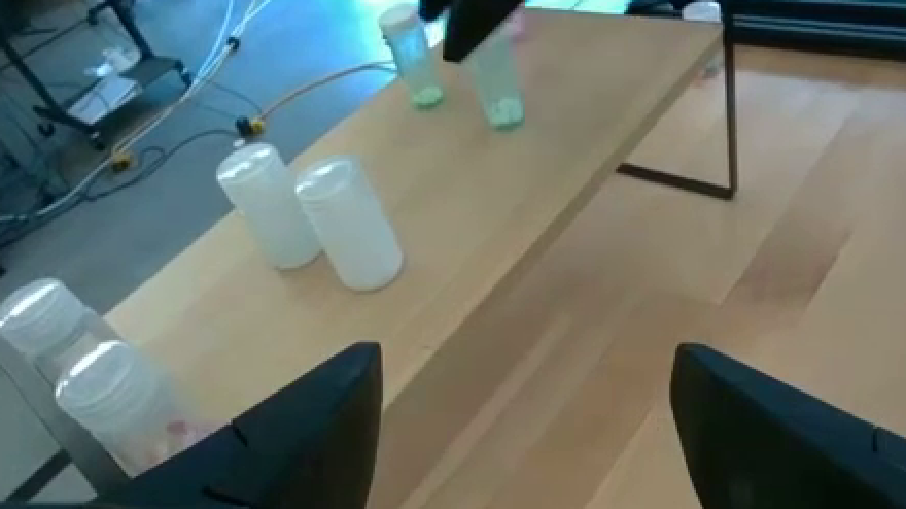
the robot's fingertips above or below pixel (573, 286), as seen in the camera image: Below.
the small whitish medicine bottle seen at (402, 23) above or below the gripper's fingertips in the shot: Above.
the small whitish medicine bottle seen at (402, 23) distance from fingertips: 13.4 inches.
